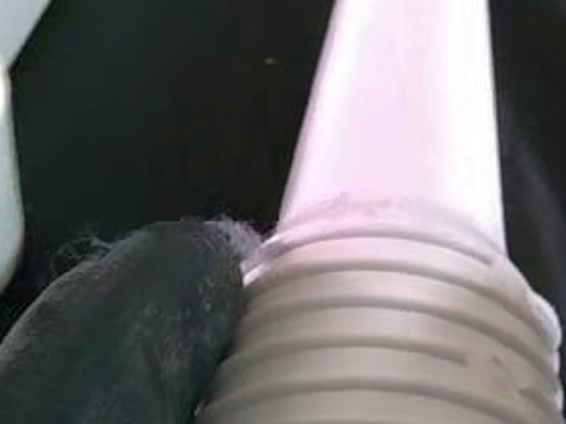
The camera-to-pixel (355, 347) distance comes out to 0.090 m.
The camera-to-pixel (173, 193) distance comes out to 0.167 m.
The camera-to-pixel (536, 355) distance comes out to 0.096 m.
